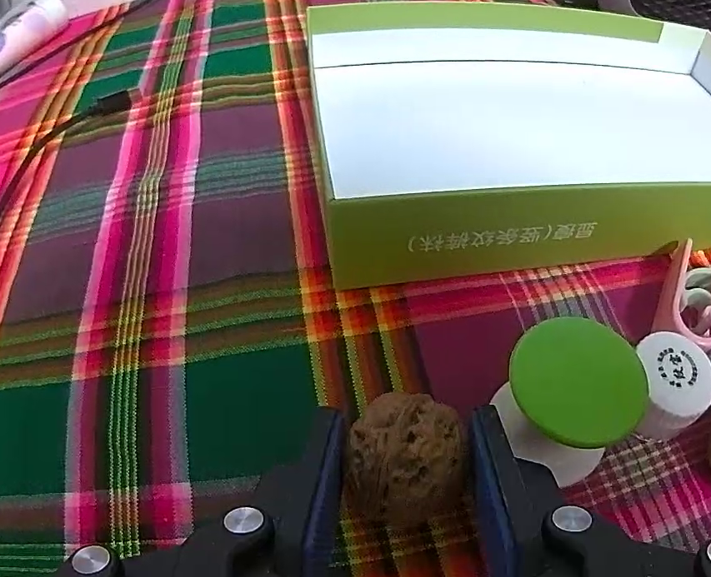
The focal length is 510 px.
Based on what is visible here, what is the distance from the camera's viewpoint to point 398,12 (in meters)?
0.222

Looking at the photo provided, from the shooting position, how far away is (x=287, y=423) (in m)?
0.131

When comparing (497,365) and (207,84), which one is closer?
(497,365)

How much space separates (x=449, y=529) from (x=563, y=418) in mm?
39

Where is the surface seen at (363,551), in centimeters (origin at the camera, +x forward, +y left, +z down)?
(10.9, -0.1, 6.1)

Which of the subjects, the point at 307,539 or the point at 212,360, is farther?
the point at 212,360

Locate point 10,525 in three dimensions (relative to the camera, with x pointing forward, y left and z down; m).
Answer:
(0.110, 0.100, 0.066)

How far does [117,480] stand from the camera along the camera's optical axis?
120mm

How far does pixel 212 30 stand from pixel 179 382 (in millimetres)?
244

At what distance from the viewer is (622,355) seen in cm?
10.6

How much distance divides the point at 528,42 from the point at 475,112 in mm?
67

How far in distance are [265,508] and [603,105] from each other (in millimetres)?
237

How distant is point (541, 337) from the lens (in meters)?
0.111

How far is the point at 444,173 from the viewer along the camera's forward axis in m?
0.188

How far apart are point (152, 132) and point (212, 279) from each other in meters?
0.101

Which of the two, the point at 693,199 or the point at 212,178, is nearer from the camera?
the point at 693,199

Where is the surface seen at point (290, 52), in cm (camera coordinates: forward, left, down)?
(25.8, 3.7, -12.8)

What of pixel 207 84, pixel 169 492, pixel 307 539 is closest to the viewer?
pixel 307 539

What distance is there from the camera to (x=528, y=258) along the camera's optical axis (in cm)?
15.3

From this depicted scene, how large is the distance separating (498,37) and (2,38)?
1.106ft

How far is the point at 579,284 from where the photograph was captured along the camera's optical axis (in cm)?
15.5

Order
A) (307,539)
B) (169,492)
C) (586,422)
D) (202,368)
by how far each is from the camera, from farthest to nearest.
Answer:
(202,368) → (169,492) → (586,422) → (307,539)

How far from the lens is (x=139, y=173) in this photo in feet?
0.650
